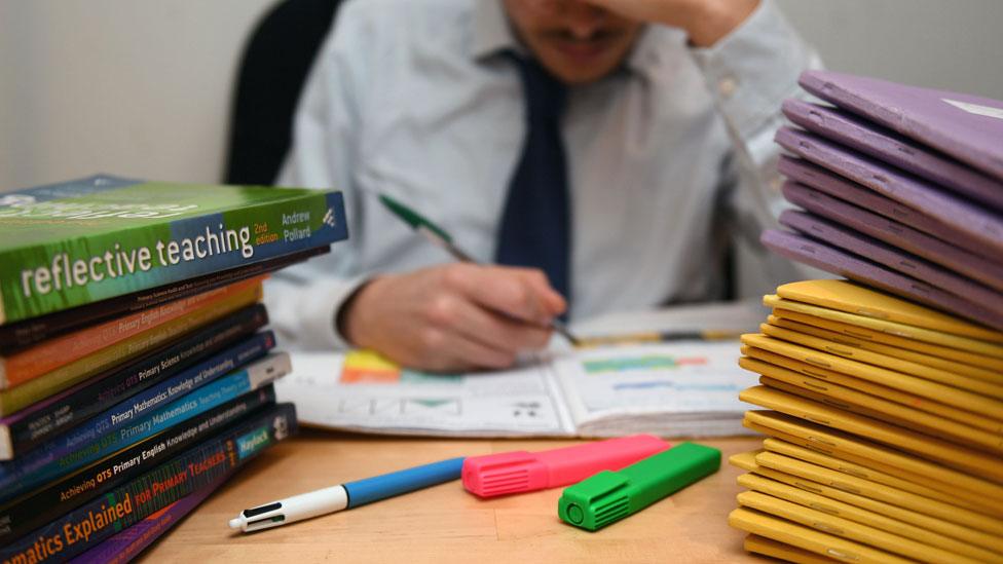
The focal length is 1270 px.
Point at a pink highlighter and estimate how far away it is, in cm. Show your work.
Location: (554, 465)
Edges: (463, 482), (671, 445)
Span in the image = sqrt((671 - 463)^2 + (482 - 445)^2) = 211 px
Physical span: about 12.0 cm
Distance = focal length * physical span / span in the image = 1270 * 12.0 / 211 = 72.2 cm
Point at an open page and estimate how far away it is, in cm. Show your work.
Location: (423, 399)
Edges: (275, 386), (565, 409)
Span in the image = sqrt((565 - 275)^2 + (409 - 386)^2) = 291 px
Physical span: about 19.4 cm
Distance = focal length * physical span / span in the image = 1270 * 19.4 / 291 = 84.7 cm
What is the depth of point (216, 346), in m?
0.72
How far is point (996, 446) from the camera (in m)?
0.60
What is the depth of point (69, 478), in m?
0.63
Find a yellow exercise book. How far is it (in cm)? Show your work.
Location: (849, 528)
Edges: (738, 495), (978, 561)
Span in the image = sqrt((978 - 738)^2 + (561 - 495)^2) = 249 px
Physical span: about 12.3 cm
Distance = focal length * physical span / span in the image = 1270 * 12.3 / 249 = 62.7 cm
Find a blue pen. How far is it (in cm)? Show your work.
Location: (347, 496)
Edges: (230, 525), (462, 465)
Span in the image = sqrt((462 - 230)^2 + (525 - 465)^2) = 240 px
Physical span: about 13.1 cm
Distance = focal length * physical span / span in the image = 1270 * 13.1 / 240 = 69.3 cm
